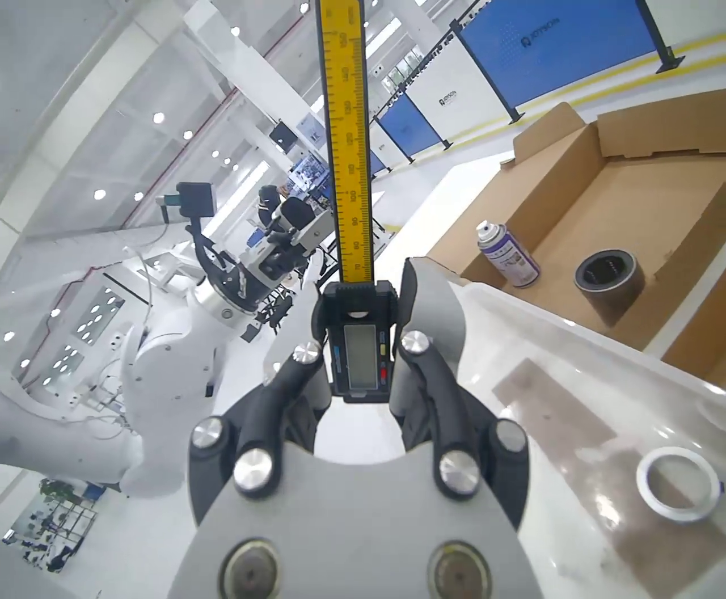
Operator: Estimate how far from the lens the spot at (446, 54) is. Tell me briefly.
Robot: About 2.80 m from the camera.
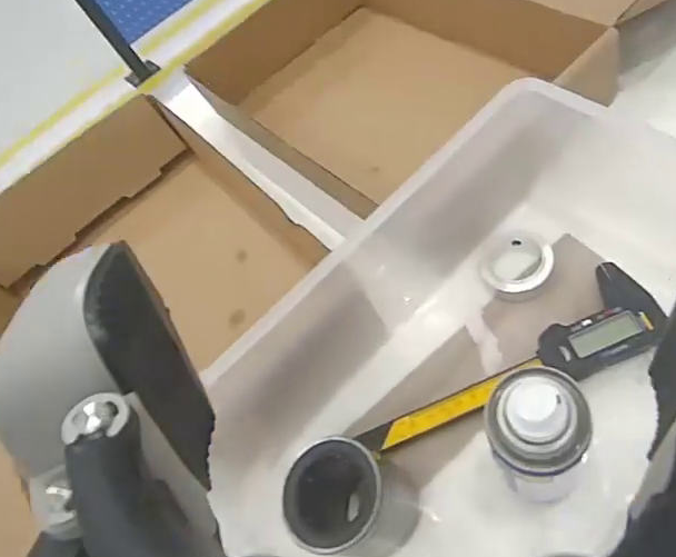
Operator: Estimate how far from the lens the digital caliper seen at (588, 340) is. Tell me briefly.
Robot: About 0.29 m from the camera.
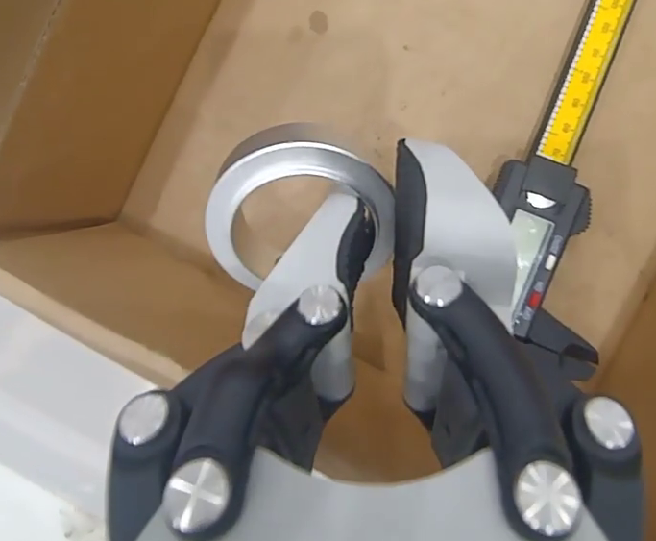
Operator: Estimate how far from the lens the yellow-and-black caliper seen at (614, 14) is. Tell me briefly.
Robot: About 0.14 m from the camera.
